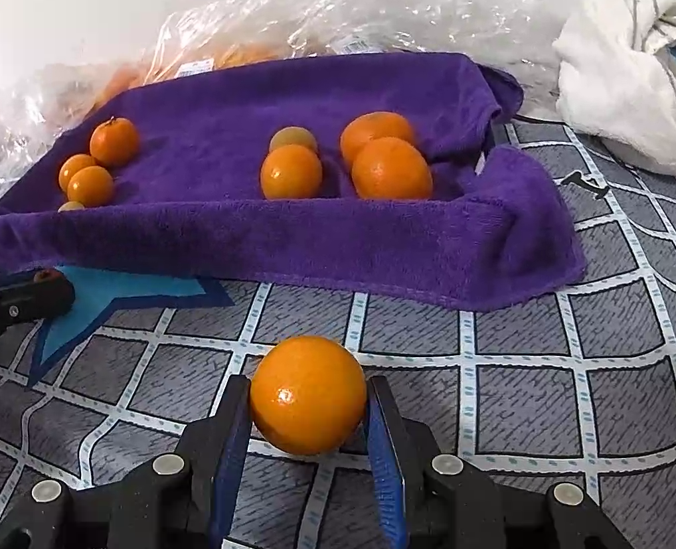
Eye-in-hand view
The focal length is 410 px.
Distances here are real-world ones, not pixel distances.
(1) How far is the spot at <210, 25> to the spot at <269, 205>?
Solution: 35.4 cm
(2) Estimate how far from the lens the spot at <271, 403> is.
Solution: 10.2 cm
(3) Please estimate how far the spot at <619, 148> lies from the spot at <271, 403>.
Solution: 25.2 cm
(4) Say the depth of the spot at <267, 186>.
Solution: 19.7 cm
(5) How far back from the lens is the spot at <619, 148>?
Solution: 20.8 cm
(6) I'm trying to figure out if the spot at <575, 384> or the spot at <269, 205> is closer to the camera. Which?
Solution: the spot at <575, 384>
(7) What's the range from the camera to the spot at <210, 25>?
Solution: 38.1 cm
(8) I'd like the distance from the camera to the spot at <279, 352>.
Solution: 11.1 cm
